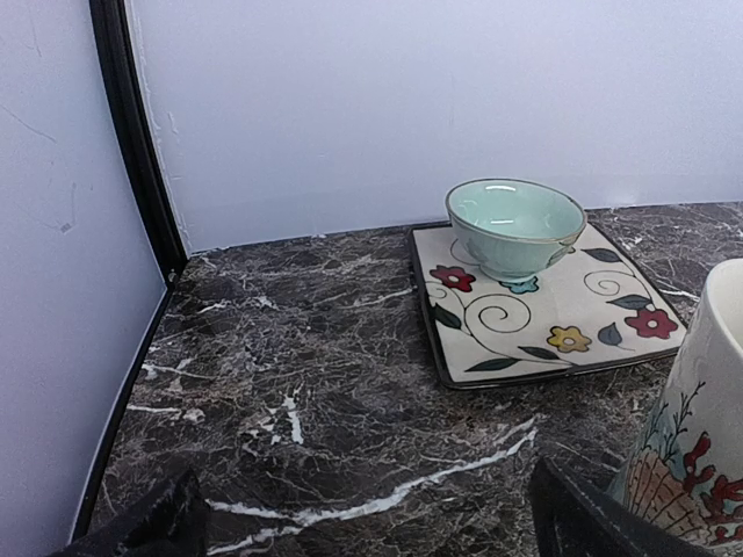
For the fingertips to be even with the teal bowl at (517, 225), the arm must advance 27.3 centimeters.
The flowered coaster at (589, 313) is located 26.0 centimeters from the end effector's fingertips.
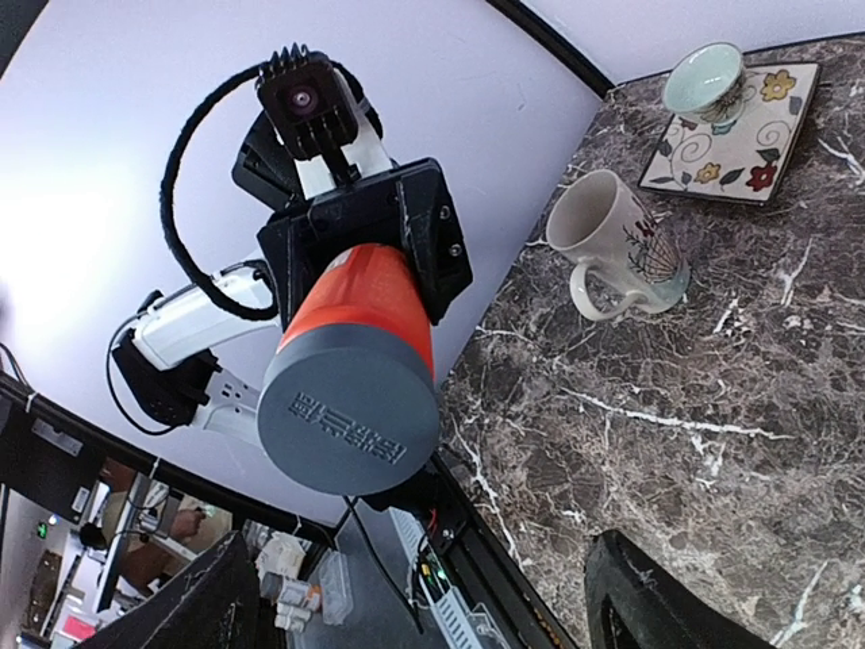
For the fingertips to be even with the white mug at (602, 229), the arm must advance 30.1 centimeters.
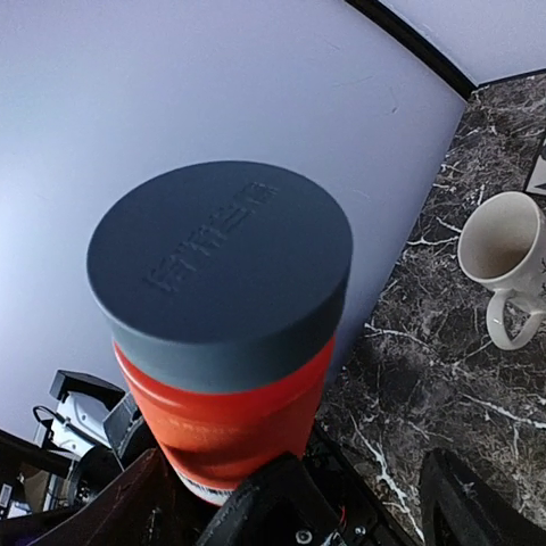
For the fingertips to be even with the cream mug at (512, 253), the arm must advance 26.5 centimeters.
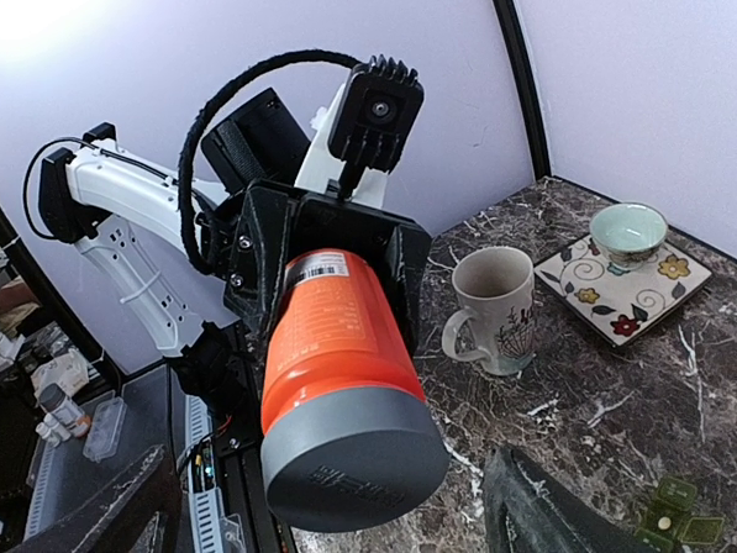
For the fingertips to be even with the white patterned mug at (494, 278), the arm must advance 35.6 centimeters.
